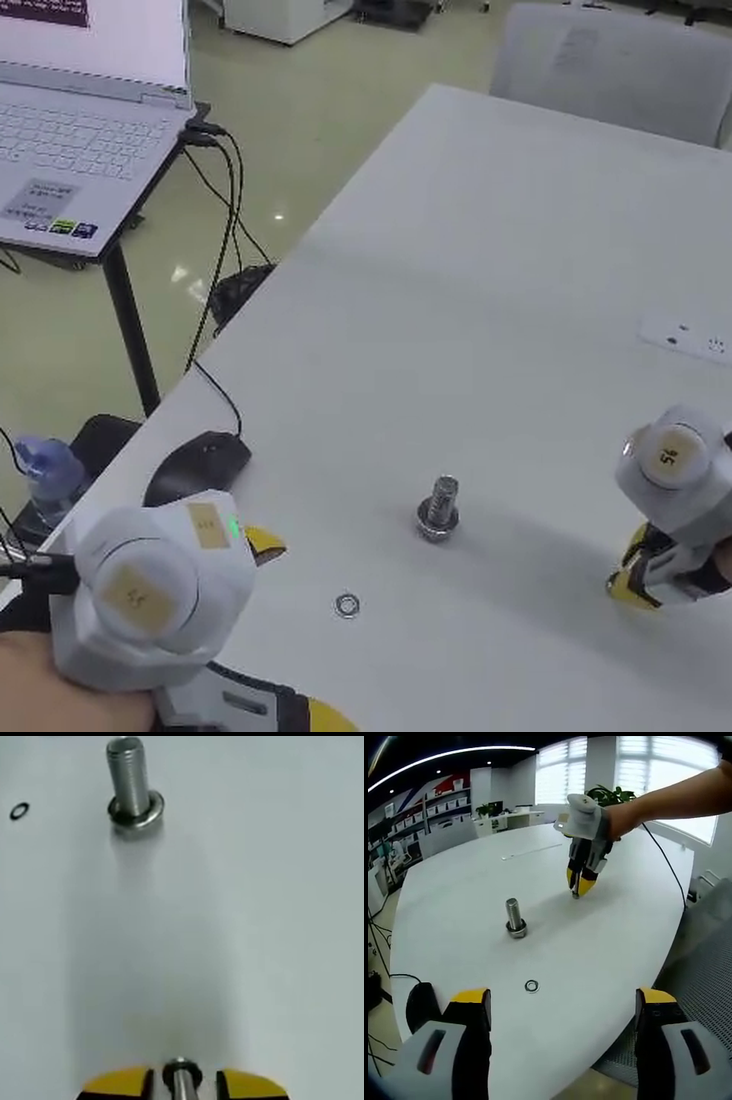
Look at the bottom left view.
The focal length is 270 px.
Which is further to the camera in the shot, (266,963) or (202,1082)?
(266,963)

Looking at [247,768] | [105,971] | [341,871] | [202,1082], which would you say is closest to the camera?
[202,1082]

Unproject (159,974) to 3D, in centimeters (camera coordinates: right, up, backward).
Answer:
(-1.2, -3.0, -14.3)

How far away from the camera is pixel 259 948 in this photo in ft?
0.491

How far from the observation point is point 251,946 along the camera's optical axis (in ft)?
0.492

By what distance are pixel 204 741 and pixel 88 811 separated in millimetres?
132

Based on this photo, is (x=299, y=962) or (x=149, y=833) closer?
(x=299, y=962)

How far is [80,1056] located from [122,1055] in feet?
0.080

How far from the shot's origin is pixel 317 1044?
13.1 cm

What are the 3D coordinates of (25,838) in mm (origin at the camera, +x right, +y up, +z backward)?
(-117, 65, -175)

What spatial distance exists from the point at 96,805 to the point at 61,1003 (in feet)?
0.470

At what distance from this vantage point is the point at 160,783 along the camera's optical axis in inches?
7.60

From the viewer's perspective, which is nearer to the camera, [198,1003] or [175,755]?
[198,1003]

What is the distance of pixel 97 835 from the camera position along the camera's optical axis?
174mm

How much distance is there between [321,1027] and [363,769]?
0.291m

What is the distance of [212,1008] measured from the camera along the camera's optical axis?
0.452ft

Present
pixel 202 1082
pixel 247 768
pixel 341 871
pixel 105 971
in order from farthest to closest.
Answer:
pixel 247 768
pixel 341 871
pixel 105 971
pixel 202 1082

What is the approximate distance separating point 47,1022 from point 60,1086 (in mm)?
39

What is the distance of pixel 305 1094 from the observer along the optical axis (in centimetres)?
12.0

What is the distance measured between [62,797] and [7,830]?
53 millimetres

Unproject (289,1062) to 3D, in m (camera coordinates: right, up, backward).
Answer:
(0.062, -0.079, -0.127)

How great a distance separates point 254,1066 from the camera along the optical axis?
127 mm

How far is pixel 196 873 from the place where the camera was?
6.50 inches
